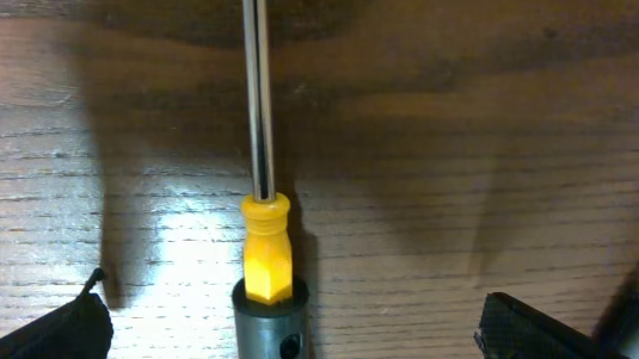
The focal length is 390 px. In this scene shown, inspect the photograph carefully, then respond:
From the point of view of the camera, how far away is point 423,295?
10.9 centimetres

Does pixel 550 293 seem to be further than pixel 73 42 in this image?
Yes

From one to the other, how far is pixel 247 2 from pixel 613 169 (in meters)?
0.095

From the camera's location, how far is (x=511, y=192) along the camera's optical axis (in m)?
0.099

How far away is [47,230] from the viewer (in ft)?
0.287

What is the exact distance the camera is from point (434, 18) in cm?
8.0

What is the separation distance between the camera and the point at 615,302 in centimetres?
11.8

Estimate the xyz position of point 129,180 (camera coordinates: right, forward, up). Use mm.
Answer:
(-43, 85, 0)

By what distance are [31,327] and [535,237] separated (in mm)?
117

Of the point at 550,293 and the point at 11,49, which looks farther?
the point at 550,293

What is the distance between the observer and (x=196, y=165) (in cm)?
8.6

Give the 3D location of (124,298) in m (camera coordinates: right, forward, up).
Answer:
(-0.051, 0.098, -0.031)

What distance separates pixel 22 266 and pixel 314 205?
75mm

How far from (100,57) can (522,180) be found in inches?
3.91

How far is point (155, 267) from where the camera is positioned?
9.5 cm

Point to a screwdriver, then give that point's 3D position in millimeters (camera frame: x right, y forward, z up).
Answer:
(269, 252), at (-11, 83, -16)

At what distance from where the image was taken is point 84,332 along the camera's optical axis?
0.079 m

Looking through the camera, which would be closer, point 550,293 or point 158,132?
point 158,132
